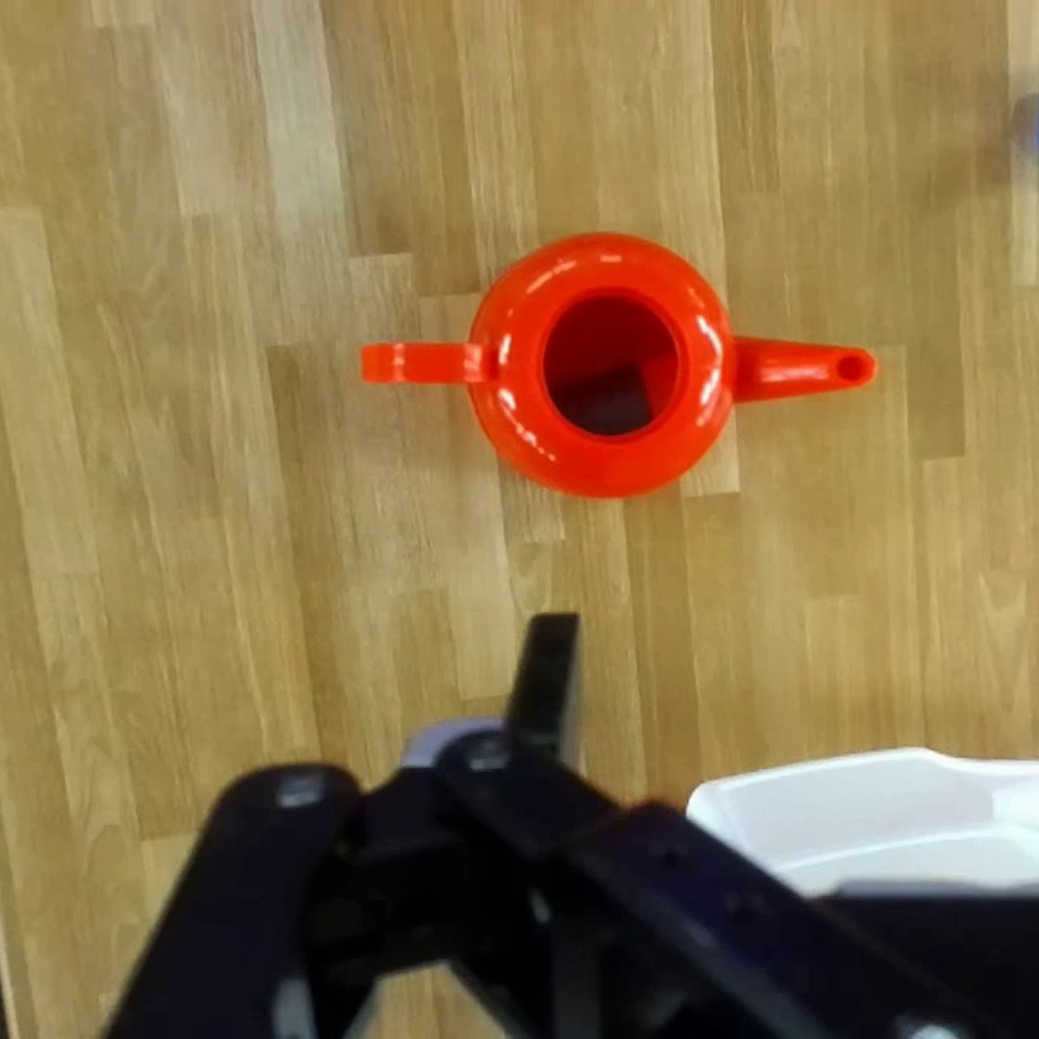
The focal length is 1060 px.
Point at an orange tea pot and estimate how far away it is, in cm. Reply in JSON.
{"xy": [605, 465], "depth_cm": 39.8}
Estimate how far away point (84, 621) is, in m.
0.461
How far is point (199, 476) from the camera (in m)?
0.459
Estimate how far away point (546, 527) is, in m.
0.483
